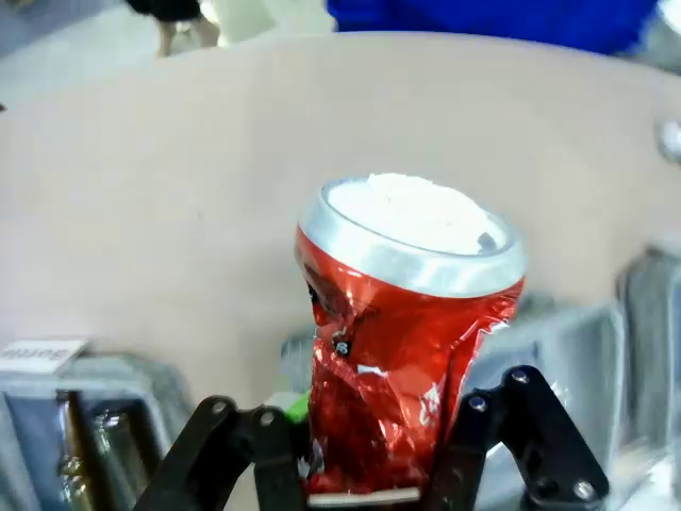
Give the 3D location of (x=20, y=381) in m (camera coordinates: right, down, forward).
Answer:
(-0.265, 0.100, 0.229)

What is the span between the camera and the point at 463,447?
0.293 ft

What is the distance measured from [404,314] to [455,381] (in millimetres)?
25

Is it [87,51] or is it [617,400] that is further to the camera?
[87,51]

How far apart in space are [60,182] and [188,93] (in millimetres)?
167

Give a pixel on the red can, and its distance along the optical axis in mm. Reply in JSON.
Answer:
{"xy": [410, 350], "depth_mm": 96}

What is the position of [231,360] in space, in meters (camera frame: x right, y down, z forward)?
(-0.098, 0.089, 0.331)

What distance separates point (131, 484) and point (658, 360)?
20.73 inches

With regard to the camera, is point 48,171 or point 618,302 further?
point 618,302

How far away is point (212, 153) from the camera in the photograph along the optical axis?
13.45 inches

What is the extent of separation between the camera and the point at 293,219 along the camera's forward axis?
1.129 ft

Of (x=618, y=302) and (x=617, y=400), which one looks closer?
(x=617, y=400)

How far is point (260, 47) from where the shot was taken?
0.354 meters

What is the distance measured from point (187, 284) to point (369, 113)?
0.237m

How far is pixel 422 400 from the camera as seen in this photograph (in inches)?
3.83

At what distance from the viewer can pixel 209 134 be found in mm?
343

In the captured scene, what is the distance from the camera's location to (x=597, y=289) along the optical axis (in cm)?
36.8

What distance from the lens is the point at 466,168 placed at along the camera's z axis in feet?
1.192
